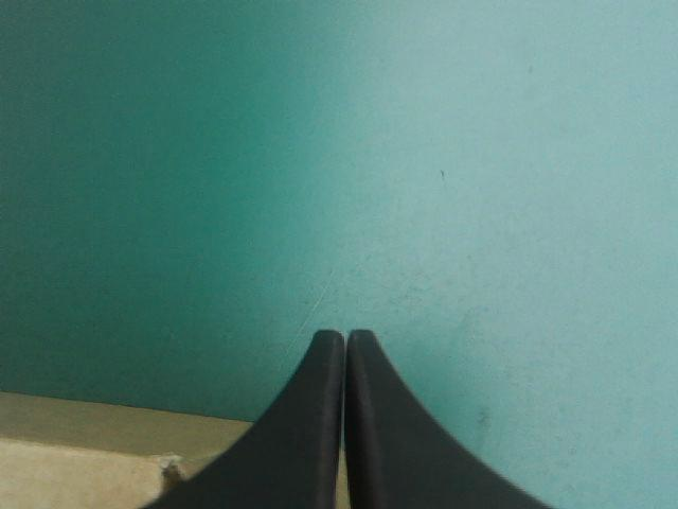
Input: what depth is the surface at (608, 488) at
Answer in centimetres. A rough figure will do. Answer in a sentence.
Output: From the viewpoint of this photo, the surface at (608, 488) is 27 centimetres away.
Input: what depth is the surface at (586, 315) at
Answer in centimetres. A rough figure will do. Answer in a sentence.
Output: From the viewpoint of this photo, the surface at (586, 315) is 30 centimetres away.
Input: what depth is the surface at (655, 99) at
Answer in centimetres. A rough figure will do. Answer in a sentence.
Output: From the viewpoint of this photo, the surface at (655, 99) is 32 centimetres away.
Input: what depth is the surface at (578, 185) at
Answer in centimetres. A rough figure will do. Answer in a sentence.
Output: From the viewpoint of this photo, the surface at (578, 185) is 32 centimetres away.
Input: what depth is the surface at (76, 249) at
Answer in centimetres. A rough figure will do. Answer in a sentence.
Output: From the viewpoint of this photo, the surface at (76, 249) is 35 centimetres away.
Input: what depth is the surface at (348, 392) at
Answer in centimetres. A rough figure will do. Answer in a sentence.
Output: From the viewpoint of this photo, the surface at (348, 392) is 10 centimetres away.
